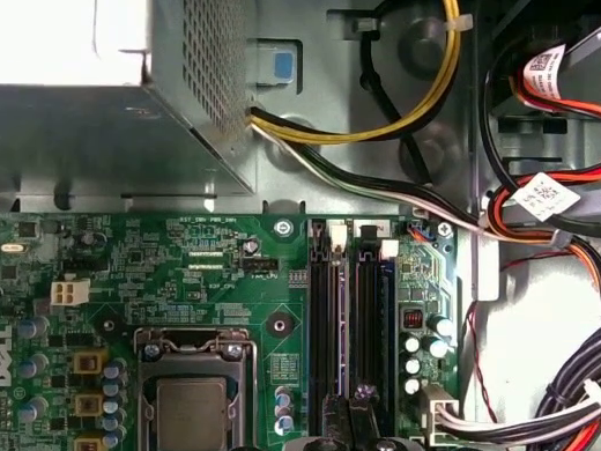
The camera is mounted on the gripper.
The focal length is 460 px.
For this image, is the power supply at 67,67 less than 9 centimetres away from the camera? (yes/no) yes
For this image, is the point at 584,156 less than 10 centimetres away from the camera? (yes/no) no
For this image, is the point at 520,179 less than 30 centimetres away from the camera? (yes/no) yes
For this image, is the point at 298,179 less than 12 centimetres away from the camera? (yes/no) no
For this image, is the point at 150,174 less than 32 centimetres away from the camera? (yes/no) yes
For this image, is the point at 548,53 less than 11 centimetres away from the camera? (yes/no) no
